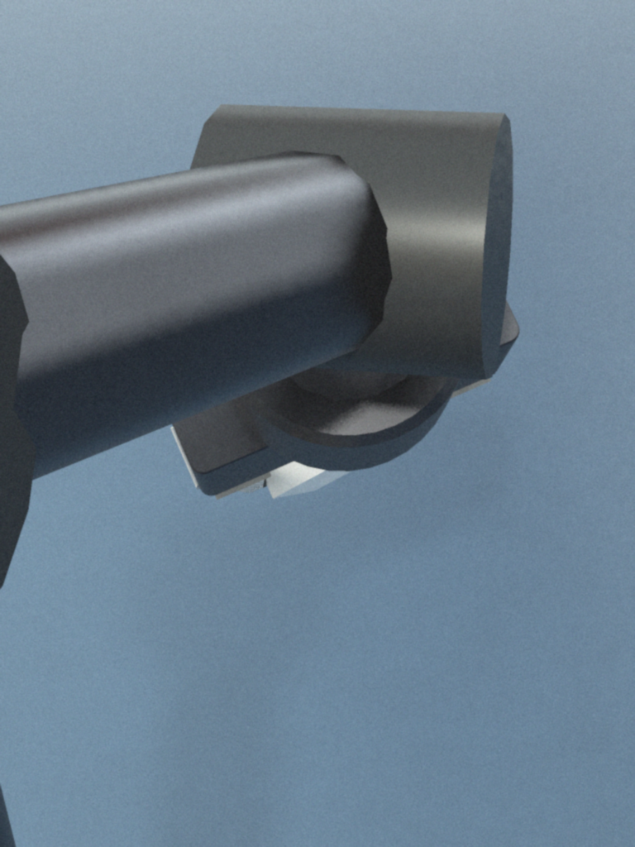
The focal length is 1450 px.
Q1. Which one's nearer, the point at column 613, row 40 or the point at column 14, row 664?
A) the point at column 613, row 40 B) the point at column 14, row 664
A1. B)

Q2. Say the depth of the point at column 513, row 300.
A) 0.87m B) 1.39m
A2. B)

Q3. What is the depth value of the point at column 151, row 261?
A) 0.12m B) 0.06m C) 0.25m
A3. C)

